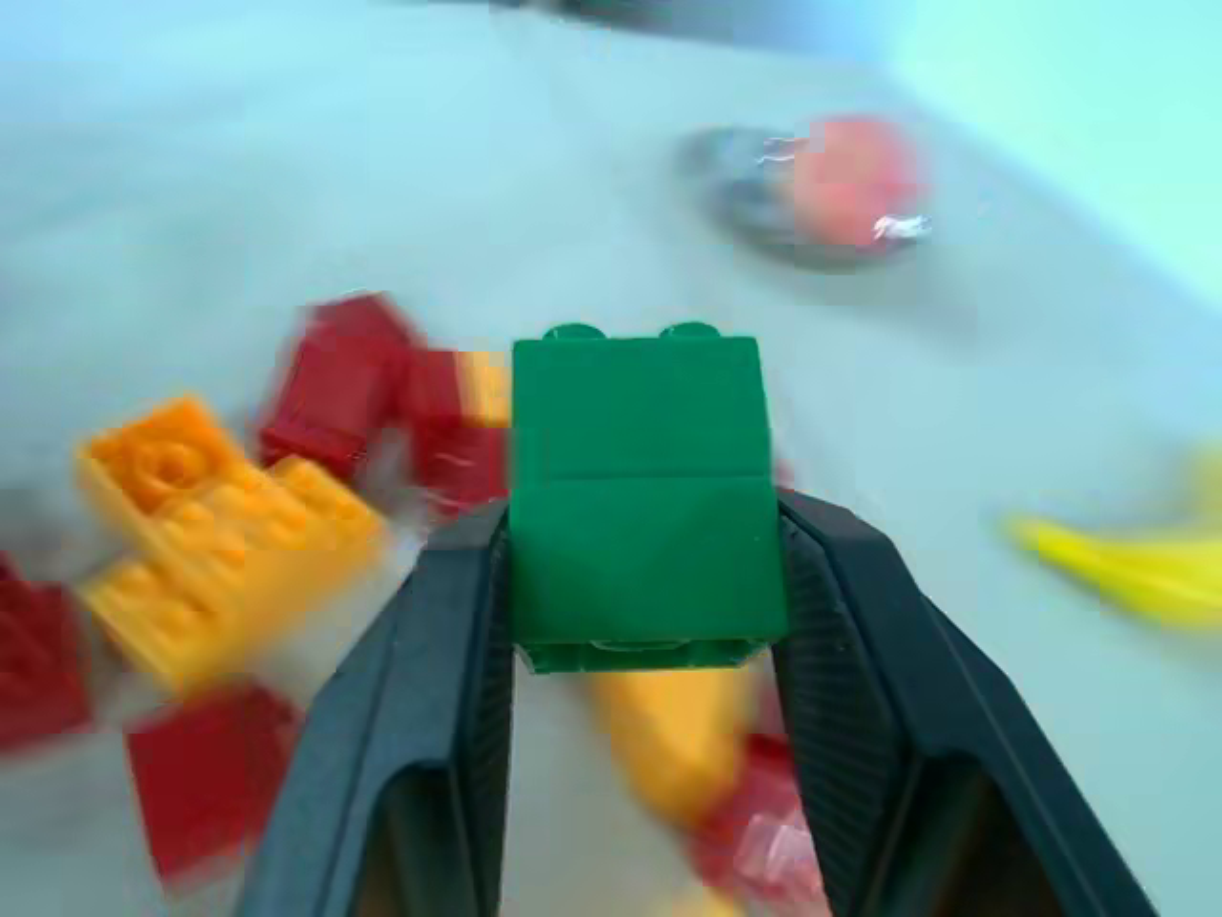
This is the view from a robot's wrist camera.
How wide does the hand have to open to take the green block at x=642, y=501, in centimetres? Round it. 3cm wide.
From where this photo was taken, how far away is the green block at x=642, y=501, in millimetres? The depth is 89mm.
